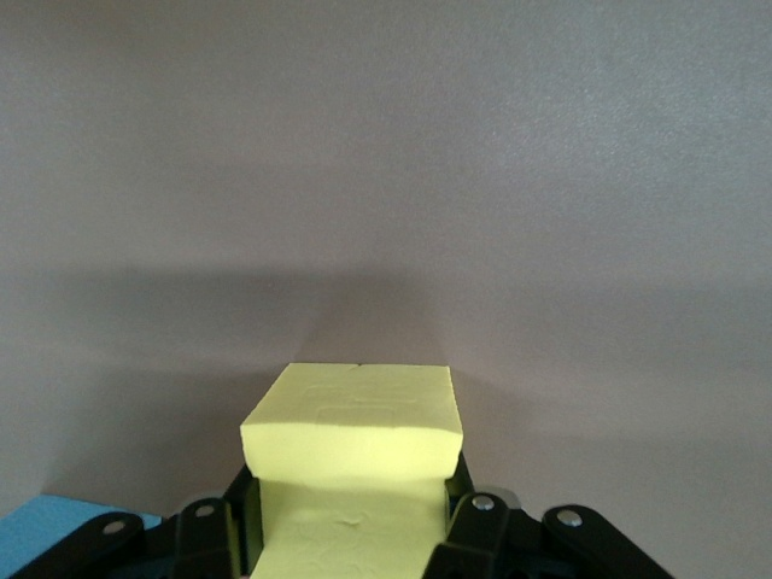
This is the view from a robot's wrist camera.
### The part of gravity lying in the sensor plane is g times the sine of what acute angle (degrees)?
11°

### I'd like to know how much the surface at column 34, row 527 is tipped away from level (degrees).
85°

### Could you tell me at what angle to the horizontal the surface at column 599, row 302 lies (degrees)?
0°

